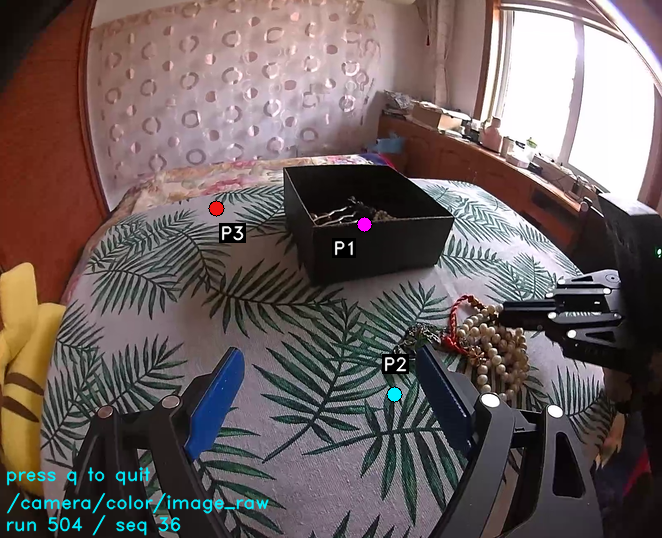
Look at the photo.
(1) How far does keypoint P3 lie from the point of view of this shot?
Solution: 295 millimeters
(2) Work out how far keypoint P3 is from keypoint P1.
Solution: 216 millimeters
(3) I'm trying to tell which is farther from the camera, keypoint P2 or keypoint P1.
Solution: keypoint P1
